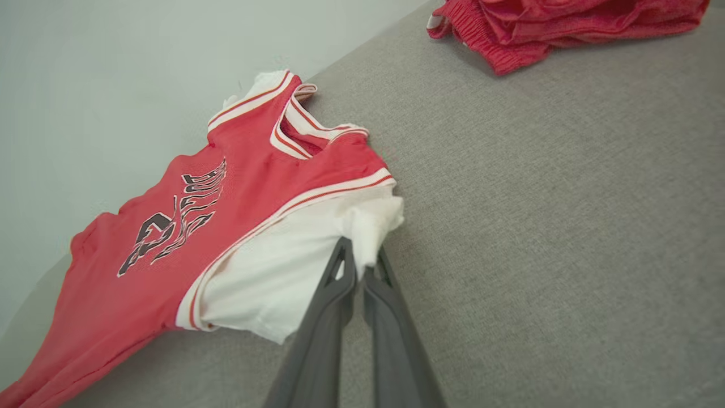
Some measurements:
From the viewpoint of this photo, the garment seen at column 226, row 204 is 246 mm away.
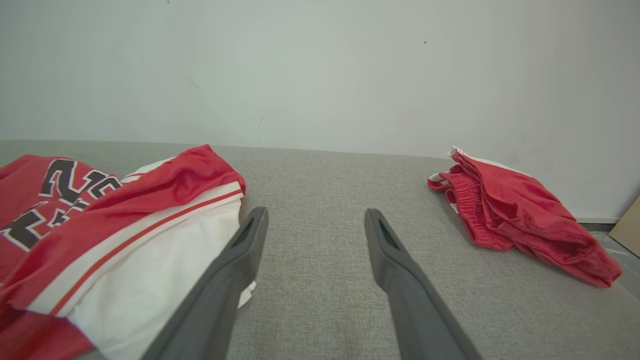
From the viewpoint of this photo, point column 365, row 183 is 344 mm away.
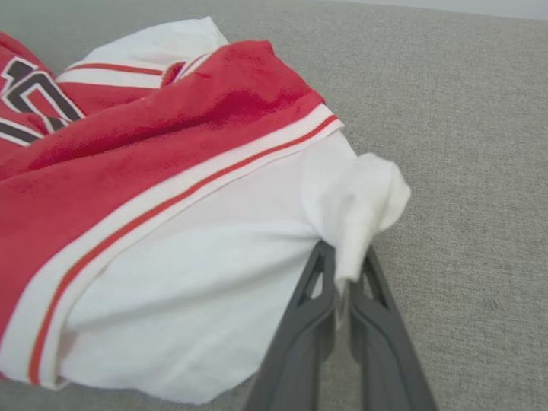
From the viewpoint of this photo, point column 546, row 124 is 211 mm away.
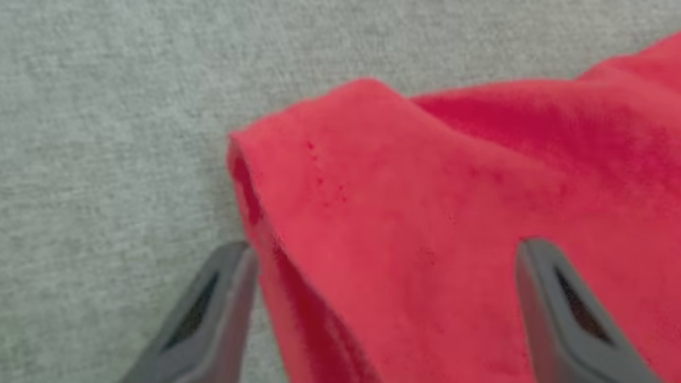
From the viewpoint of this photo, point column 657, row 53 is 180 mm away.
